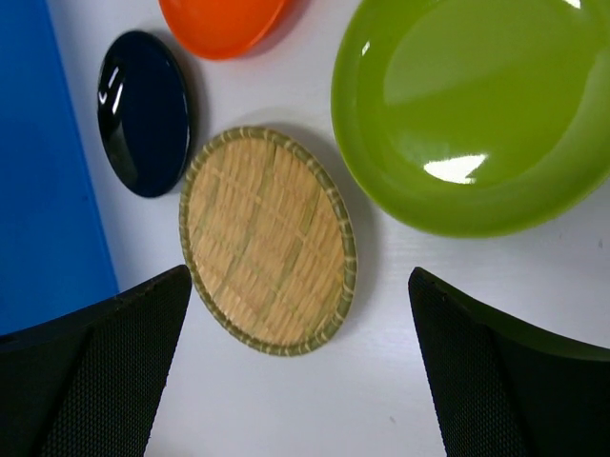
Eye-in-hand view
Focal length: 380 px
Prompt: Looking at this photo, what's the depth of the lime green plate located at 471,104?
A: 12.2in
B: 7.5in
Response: B

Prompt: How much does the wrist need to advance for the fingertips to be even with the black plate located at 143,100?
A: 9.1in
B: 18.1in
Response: A

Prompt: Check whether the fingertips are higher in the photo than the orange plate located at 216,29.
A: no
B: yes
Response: A

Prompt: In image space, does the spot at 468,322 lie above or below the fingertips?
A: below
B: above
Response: A

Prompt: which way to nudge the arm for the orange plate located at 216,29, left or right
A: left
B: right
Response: A

